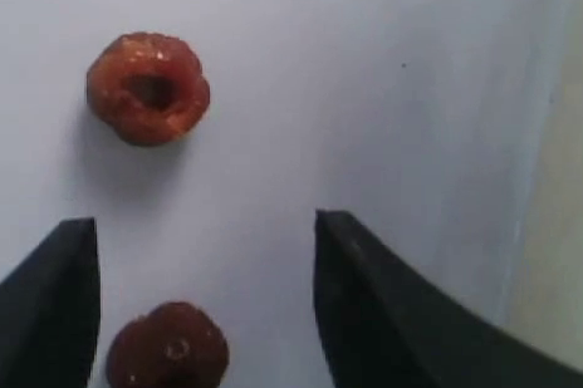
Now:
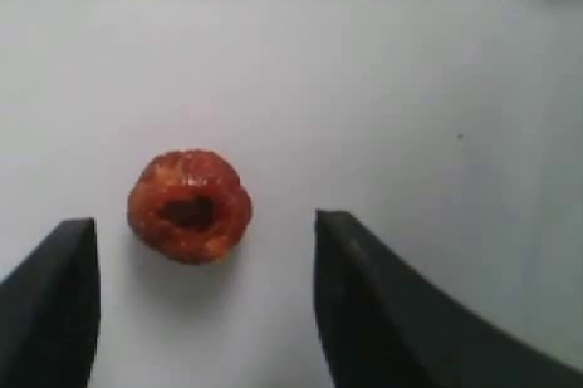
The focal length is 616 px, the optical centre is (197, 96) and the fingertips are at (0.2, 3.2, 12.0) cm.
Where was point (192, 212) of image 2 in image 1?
[155, 88]
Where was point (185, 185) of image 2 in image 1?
[153, 59]
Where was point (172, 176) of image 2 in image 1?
[141, 48]
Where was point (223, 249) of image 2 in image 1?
[180, 129]
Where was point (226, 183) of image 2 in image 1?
[191, 65]
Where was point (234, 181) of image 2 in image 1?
[197, 66]
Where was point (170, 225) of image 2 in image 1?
[131, 97]
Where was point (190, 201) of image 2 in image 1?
[155, 76]
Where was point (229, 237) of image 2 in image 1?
[188, 118]
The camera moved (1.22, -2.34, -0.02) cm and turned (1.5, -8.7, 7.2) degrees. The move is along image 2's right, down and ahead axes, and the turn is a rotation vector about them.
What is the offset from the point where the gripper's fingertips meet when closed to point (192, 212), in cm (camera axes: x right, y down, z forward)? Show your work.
Same point in image 1: (155, 88)
Lens distortion: small
Corrected for the turn = (155, 88) rotated by (-1.5, 8.7, -7.2) degrees = (249, 104)
Disparity in y = 104 - 212 = -108 px
Pixels from centre = 104 - 96 = 8 px
Depth = (focal length * move down - pixels from centre * move ahead) / disparity = (616 * (-2.34) - 8 * (-0.02)) / (-108) = (-1441.44 - (-0.16)) / (-108) = -1441.28 / (-108) = 13.3 cm
Right of the camera = (x - centre x) * depth / focal length = (192 - 197) * 13.3 / 616 = -0.1 cm
Down from the camera = (y - centre y) * depth / focal length = (212 - 96) * 13.3 / 616 = 2.5 cm
Offset = (right, down, depth) - fingertips = (-0.1, 2.5, 13.3) - (0.2, 3.2, 12.0) = (-0.3, -0.7, 1.3) cm
Would the fingertips close on that exact spot? maybe
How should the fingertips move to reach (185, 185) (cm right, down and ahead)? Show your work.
Same point in image 1: (153, 59)
Lens distortion: small
Corrected for the turn = (153, 59) rotated by (-1.5, 8.7, -7.2) degrees = (243, 75)
Disparity in y = 75 - 185 = -110 px
Pixels from centre = 75 - 96 = -21 px
Depth = (focal length * move down - pixels from centre * move ahead) / disparity = (616 * (-2.34) - (-21) * (-0.02)) / (-110) = (-1441.44 - 0.42) / (-110) = -1441.86 / (-110) = 13.1 cm
Right of the camera = (x - centre x) * depth / focal length = (185 - 197) * 13.1 / 616 = -0.3 cm
Down from the camera = (y - centre y) * depth / focal length = (185 - 96) * 13.1 / 616 = 1.9 cm
Offset = (right, down, depth) - fingertips = (-0.3, 1.9, 13.1) - (0.2, 3.2, 12.0) = (-0.5, -1.3, 1.1) cm
Would the fingertips close on that exact spot? no
